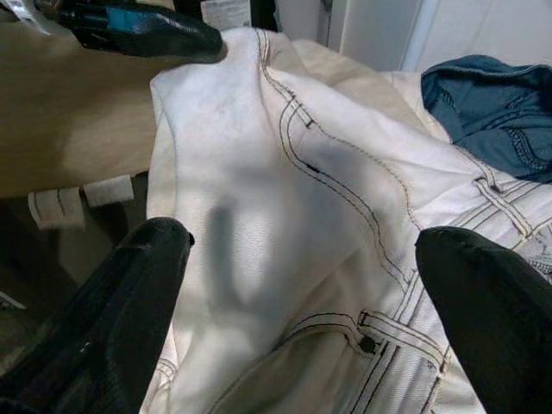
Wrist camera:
What's the 3D distance the spot at 238,242 to the spot at 514,200?
[a] 50 centimetres
[b] 31 centimetres
[c] 19 centimetres
Answer: [c]
Using depth, how far is the spot at 117,329 from the spot at 335,272?
[a] 13 centimetres
[b] 19 centimetres
Answer: [a]
What's the distance from my viewpoint to the spot at 339,172?
[a] 10 centimetres
[b] 20 centimetres
[c] 44 centimetres
Answer: [b]
Depth estimate for the spot at 117,329, please.
[a] 4 centimetres
[b] 2 centimetres
[c] 6 centimetres
[d] 10 centimetres
Answer: [c]
I want to know how far the spot at 279,334 is from the camera.
[a] 54 centimetres
[b] 17 centimetres
[c] 37 centimetres
[d] 25 centimetres
Answer: [b]
From the camera, how far is the spot at 514,200?
[a] 23 centimetres
[b] 15 centimetres
Answer: [a]
